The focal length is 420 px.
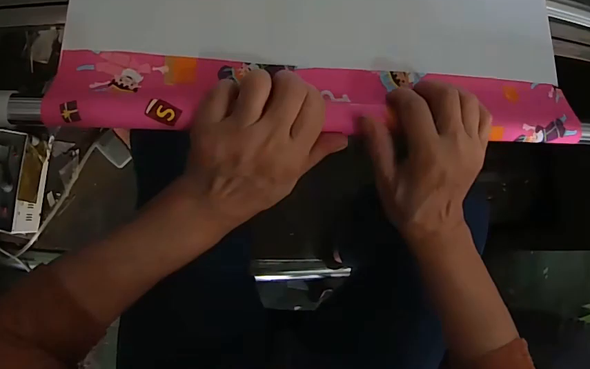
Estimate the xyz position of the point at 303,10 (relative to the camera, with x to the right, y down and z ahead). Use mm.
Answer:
(9, -139, 322)

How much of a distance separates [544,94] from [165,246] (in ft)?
1.223

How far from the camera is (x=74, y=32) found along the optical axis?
0.290 m

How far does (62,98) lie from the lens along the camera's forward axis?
0.269 metres

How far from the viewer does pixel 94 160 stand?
873 millimetres

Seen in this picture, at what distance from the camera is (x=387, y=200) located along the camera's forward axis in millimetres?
318

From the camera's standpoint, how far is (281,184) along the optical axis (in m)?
0.297

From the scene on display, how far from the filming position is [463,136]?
288 millimetres

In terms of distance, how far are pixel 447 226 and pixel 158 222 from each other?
0.720 feet

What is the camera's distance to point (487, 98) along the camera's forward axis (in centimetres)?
34.8

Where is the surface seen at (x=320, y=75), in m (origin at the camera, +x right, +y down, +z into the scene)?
(0.021, -0.086, 0.327)

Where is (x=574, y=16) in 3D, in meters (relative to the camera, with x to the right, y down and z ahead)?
(0.325, -0.177, 0.377)

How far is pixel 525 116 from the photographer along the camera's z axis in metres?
0.340

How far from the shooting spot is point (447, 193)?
30.1 centimetres

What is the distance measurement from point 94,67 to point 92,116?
0.051m
